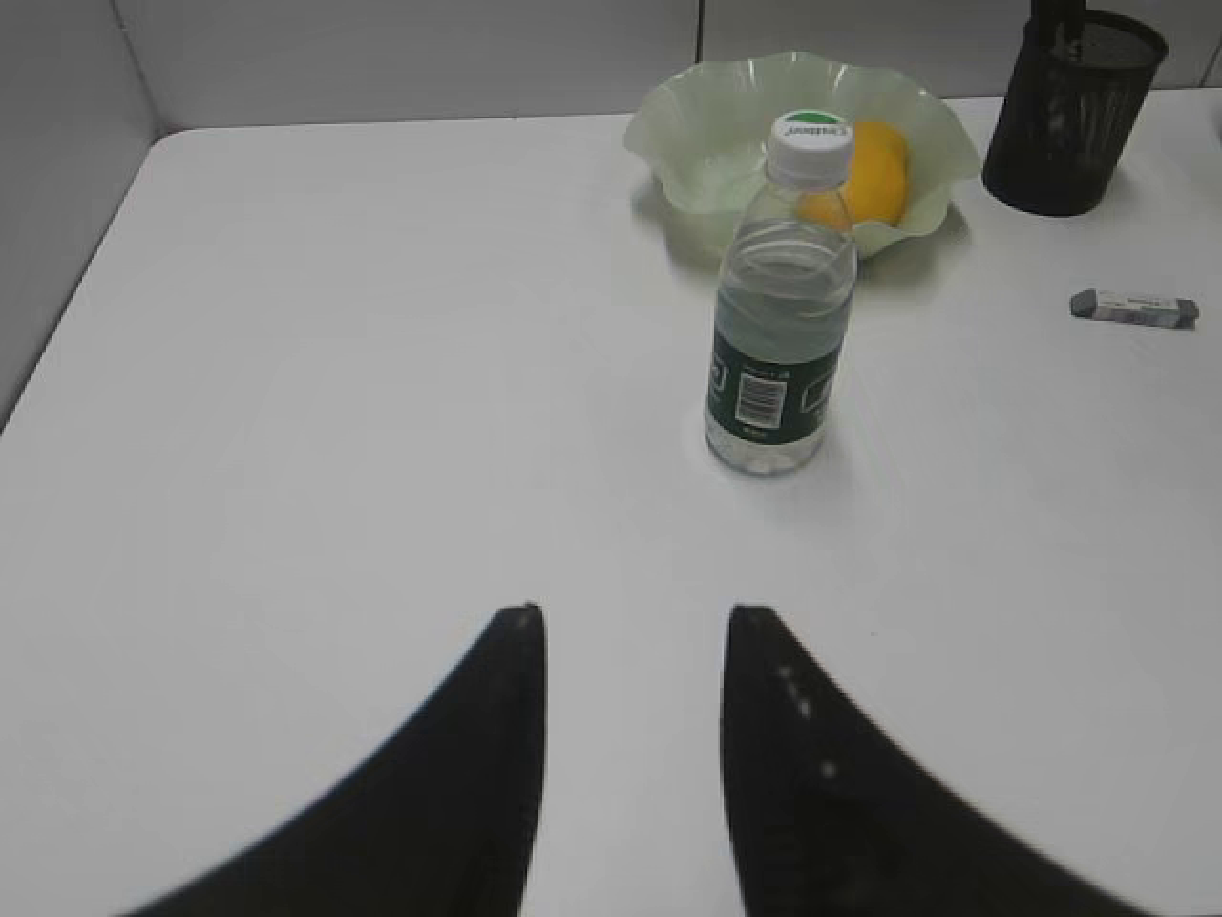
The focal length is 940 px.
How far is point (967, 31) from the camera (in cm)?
68.9
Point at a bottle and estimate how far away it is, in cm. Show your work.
Pixel: (791, 258)
Edges: (721, 279), (848, 305)
Span in pixels = √((848 - 721)² + (305 - 279)²) = 130 px
True span ≈ 5.4 cm
Distance = focal length · true span / span in pixels = 940 · 5.4 / 130 = 39.0 cm
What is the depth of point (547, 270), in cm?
57.7
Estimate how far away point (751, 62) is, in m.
0.650
